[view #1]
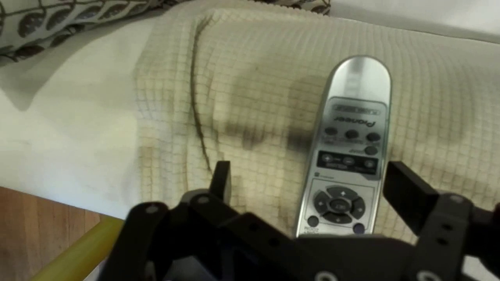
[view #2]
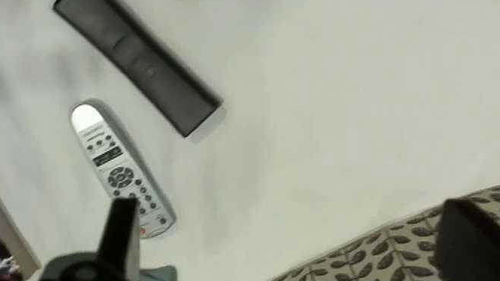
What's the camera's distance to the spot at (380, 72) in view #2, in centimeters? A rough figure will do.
about 58 cm
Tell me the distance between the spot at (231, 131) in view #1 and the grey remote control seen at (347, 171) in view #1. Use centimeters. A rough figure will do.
about 8 cm
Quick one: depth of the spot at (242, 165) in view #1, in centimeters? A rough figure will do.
about 20 cm
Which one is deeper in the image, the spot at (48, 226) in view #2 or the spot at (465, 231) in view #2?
the spot at (48, 226) in view #2
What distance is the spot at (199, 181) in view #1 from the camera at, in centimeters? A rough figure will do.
about 20 cm
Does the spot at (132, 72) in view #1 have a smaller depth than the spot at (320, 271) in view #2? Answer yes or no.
yes
